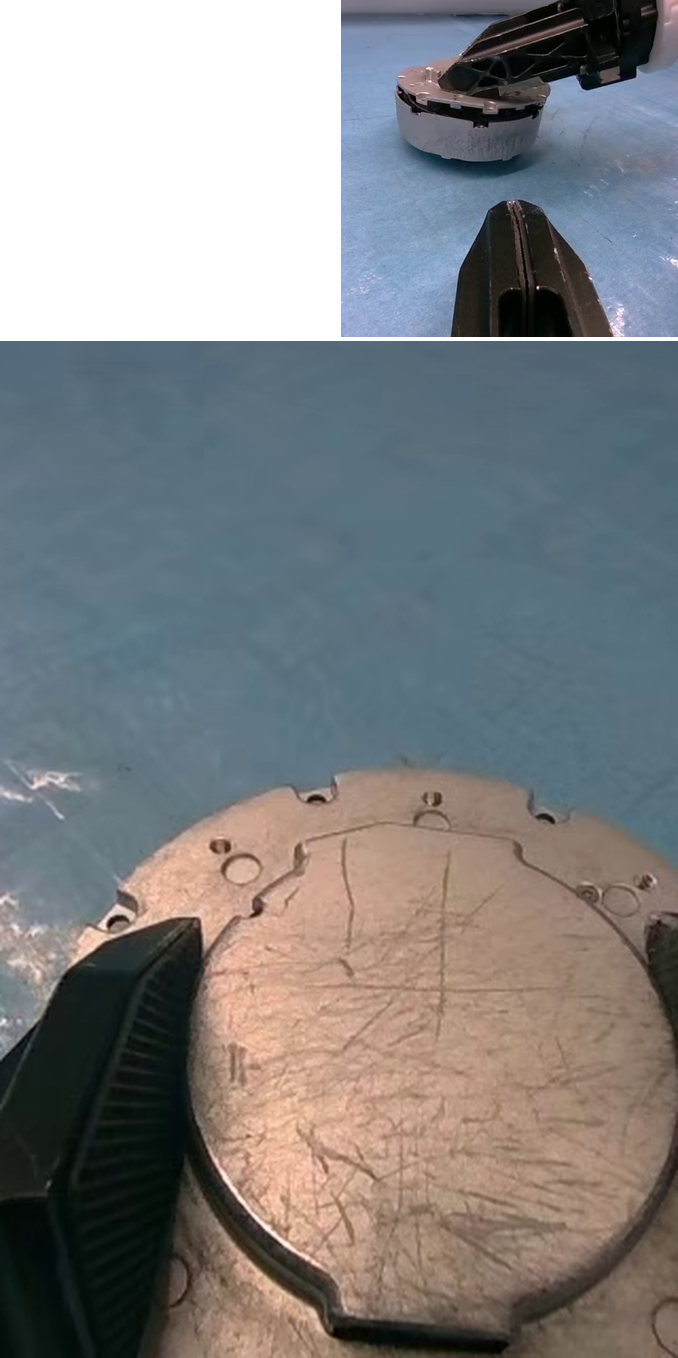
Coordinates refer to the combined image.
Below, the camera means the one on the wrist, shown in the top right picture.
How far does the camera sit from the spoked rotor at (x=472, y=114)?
Depth: 14.7 cm.

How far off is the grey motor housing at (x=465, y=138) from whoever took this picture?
It's about 15.0 cm away.

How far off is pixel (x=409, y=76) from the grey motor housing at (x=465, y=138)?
Around 5.4 cm.

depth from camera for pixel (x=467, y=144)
I'd estimate 15.3 cm.

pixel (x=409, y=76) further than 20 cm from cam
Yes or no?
no

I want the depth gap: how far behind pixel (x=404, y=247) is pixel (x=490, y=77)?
2.5 cm.

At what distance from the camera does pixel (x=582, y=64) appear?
I'd say 13.6 cm.

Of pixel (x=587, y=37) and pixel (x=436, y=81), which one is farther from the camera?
Looks like pixel (x=436, y=81).

